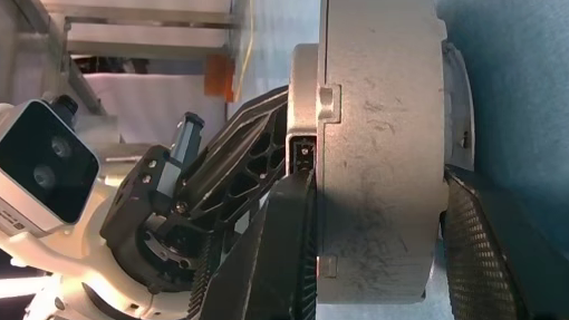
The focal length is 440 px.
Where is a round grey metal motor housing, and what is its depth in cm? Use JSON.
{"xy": [369, 91], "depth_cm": 8.8}
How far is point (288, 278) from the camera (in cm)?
6.4
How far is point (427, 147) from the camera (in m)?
0.086
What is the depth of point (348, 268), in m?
0.094
